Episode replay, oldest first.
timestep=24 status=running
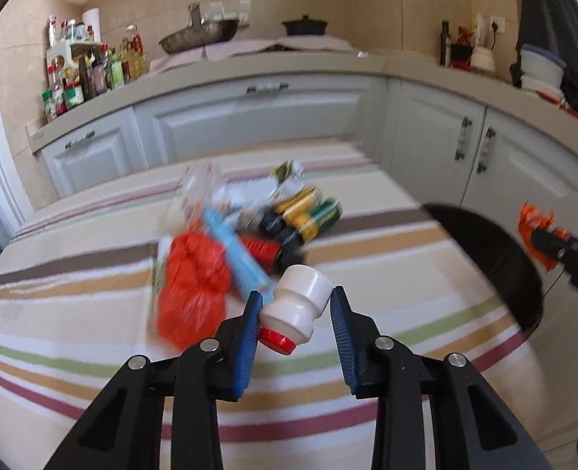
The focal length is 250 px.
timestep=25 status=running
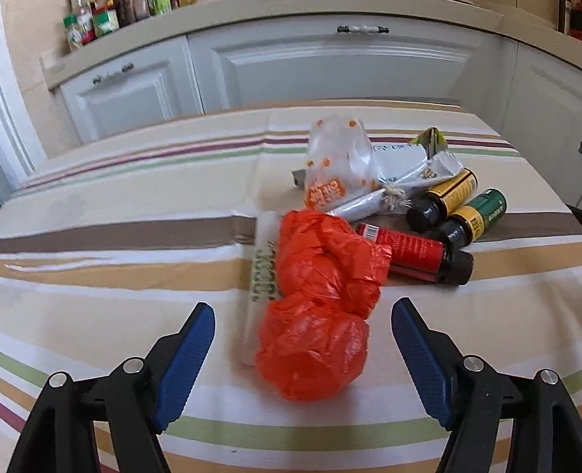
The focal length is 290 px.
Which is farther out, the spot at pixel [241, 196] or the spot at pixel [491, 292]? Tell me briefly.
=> Looks like the spot at pixel [241, 196].
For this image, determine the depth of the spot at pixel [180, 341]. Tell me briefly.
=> 8.6 centimetres, roughly.
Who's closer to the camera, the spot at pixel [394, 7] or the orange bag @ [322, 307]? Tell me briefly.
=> Looks like the orange bag @ [322, 307].
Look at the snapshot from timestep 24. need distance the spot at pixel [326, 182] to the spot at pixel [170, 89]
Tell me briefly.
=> About 53.9 centimetres apart.
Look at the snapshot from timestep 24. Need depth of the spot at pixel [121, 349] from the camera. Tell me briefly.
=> That's 14.3 centimetres.
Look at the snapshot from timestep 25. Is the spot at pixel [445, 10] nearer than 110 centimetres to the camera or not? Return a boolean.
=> true
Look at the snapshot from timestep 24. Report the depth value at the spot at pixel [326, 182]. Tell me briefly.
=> 31.3 centimetres, roughly.
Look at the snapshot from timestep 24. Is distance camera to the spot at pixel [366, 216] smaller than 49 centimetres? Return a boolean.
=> true
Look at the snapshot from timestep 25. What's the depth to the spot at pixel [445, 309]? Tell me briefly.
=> 14.0 centimetres.
